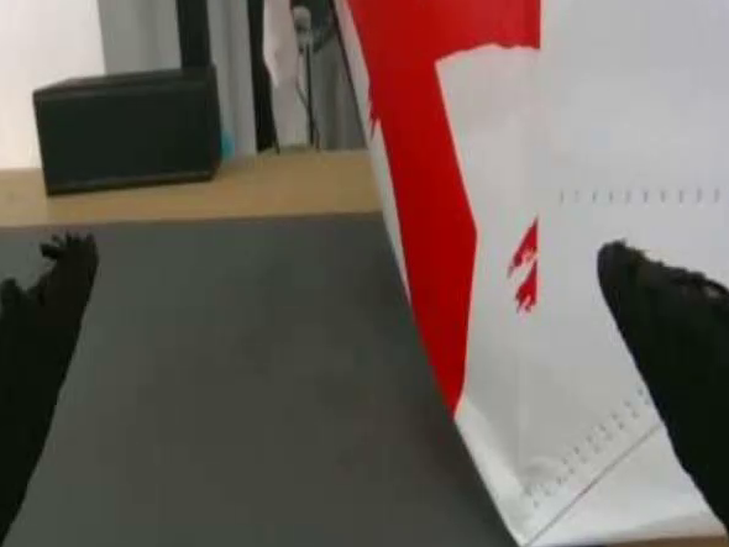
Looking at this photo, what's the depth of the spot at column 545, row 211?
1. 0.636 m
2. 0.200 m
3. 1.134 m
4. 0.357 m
2
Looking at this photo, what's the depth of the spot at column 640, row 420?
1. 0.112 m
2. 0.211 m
2
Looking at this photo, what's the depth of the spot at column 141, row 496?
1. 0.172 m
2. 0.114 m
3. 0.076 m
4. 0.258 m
4
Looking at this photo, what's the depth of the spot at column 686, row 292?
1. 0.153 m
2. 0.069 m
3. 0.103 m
3
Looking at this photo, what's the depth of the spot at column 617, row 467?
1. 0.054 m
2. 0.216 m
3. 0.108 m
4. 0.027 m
2
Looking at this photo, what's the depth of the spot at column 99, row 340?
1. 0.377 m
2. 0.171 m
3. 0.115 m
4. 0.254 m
1
